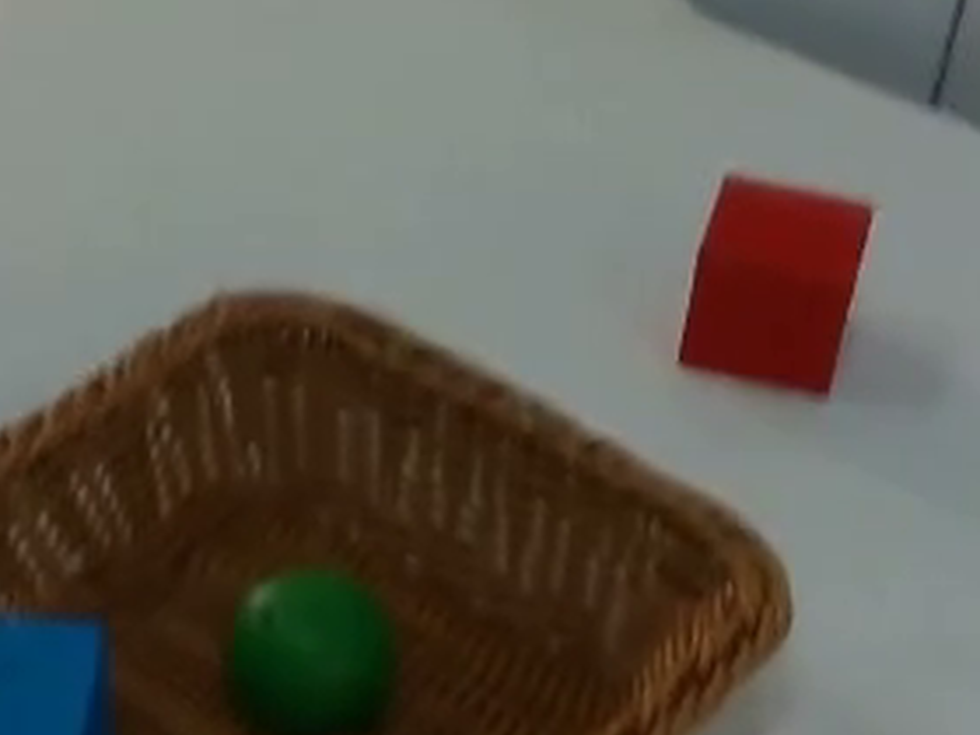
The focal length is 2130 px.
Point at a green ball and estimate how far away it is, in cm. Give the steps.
Pixel: (313, 645)
Endpoints: (229, 656), (393, 656)
Size in the image = 393 - 229 = 164 px
Actual size ≈ 4.1 cm
Distance from the camera = focal length × actual size / size in the image = 2130 × 4.1 / 164 = 53.2 cm
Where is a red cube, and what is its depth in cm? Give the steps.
Pixel: (778, 260)
Endpoints: (753, 380), (795, 189)
Size in the image = √((795 - 753)² + (380 - 189)²) = 196 px
Actual size ≈ 6.3 cm
Distance from the camera = focal length × actual size / size in the image = 2130 × 6.3 / 196 = 68.5 cm
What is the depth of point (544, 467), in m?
0.565
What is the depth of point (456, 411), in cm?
57.7
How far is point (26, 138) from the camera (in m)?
0.783
